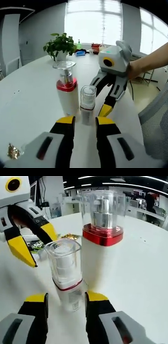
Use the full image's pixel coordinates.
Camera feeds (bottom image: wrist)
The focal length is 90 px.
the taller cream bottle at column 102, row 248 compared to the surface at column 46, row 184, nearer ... The taller cream bottle at column 102, row 248
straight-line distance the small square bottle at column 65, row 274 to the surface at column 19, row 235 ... 88 millimetres
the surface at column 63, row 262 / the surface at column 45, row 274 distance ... 165 millimetres
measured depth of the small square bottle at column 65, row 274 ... 77 millimetres
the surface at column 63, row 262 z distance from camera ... 69 millimetres
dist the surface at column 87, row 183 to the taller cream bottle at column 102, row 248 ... 6268 millimetres
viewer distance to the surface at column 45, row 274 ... 210 millimetres
